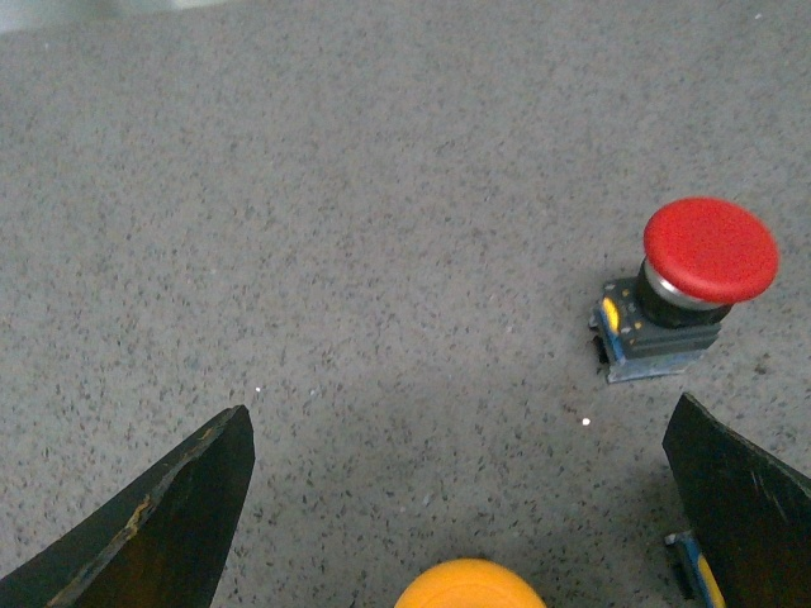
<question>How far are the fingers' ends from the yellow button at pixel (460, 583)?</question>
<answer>41 mm away.</answer>
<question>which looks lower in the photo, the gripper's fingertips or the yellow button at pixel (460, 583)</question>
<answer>In the photo, the yellow button at pixel (460, 583) appears lower than the gripper's fingertips.</answer>
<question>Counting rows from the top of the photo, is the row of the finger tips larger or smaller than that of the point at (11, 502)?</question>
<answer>The row number is smaller for the finger tips.</answer>
